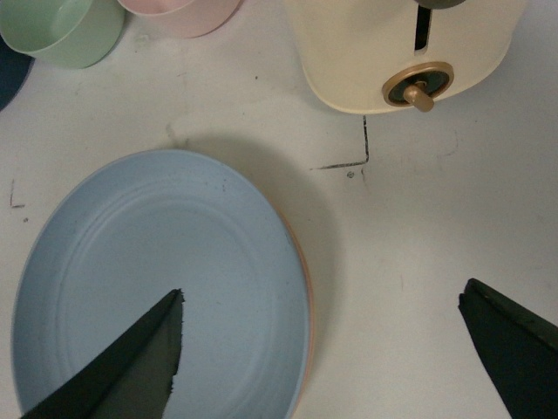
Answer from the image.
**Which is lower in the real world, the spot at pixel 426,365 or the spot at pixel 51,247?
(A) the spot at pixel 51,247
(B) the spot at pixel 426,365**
(B)

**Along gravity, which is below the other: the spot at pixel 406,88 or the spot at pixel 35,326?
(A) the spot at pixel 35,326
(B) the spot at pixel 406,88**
(A)

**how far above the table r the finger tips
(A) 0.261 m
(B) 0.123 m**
(B)

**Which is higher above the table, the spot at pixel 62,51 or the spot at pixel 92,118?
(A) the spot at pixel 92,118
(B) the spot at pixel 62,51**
(B)

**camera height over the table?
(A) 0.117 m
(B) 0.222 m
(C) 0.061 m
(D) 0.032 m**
(B)

